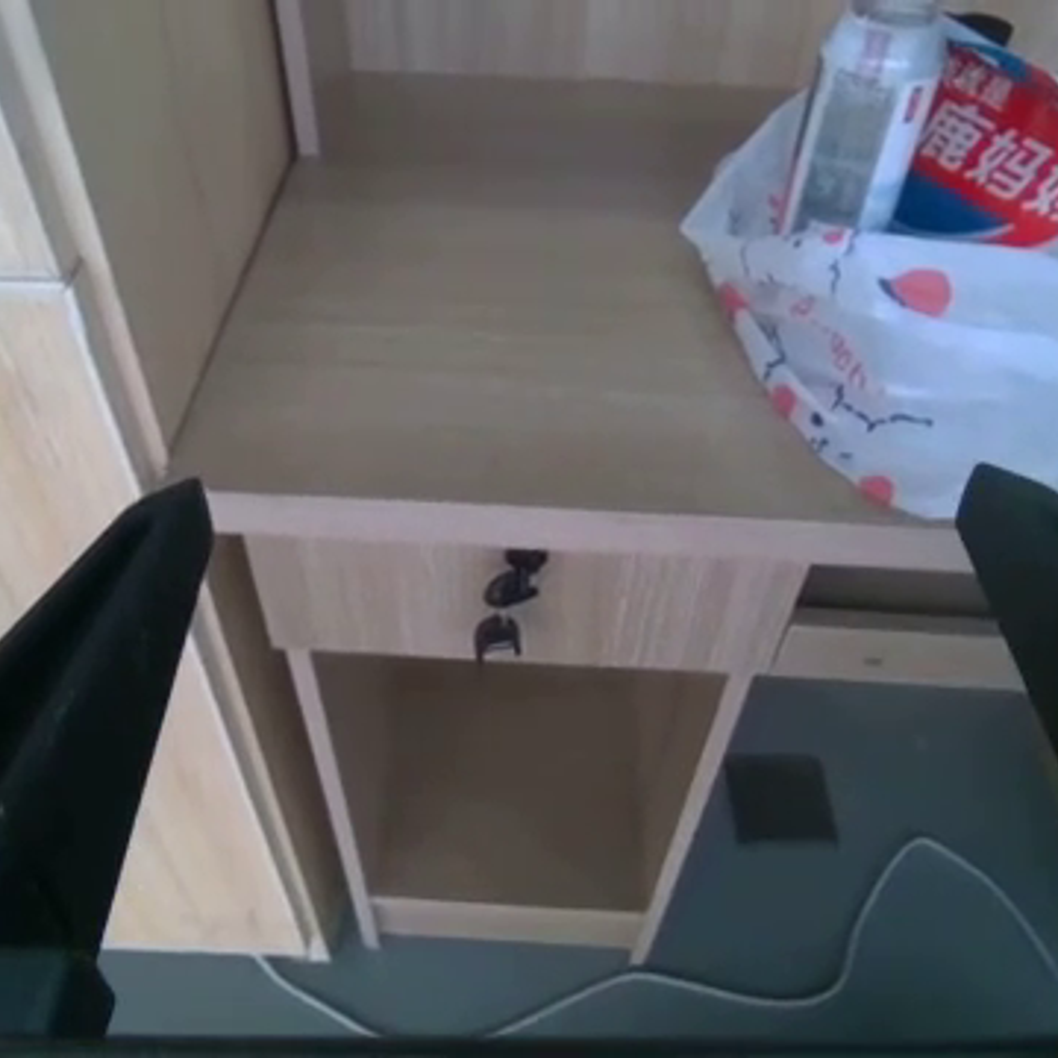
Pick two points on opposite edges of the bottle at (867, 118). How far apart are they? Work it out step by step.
True span ≈ 5.1 cm
Opposite edges: (810, 104), (918, 131)
Span in pixels = sqrt((918 - 810)^2 + (131 - 104)^2) = 111 px
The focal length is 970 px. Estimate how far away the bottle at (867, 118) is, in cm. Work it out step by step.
Distance = focal length * true span / span in pixels = 970 * 5.1 / 111 = 44.6 cm
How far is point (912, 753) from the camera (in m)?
1.16
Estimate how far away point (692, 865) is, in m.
1.07
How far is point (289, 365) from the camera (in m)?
0.52
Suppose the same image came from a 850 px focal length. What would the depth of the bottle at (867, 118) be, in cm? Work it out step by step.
Distance = focal length * true span / span in pixels = 850 * 5.1 / 111 = 39.1 cm
